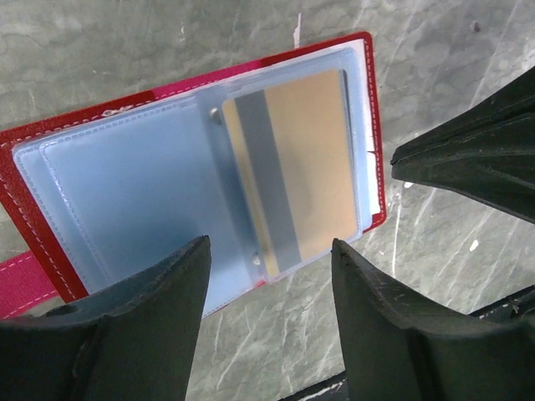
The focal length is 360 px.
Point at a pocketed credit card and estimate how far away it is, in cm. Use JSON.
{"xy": [284, 120], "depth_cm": 15.1}
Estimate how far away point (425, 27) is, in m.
0.185
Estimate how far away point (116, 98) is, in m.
0.127
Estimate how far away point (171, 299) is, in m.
0.098
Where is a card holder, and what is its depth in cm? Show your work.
Location: (232, 162)
Edges: (58, 243), (376, 146)
Span in pixels = √((376 - 58)² + (243 - 146)²) = 332 px
Real span ≈ 14.4 cm
Distance from the camera = focal length · real span / span in pixels = 360 · 14.4 / 332 = 15.6 cm
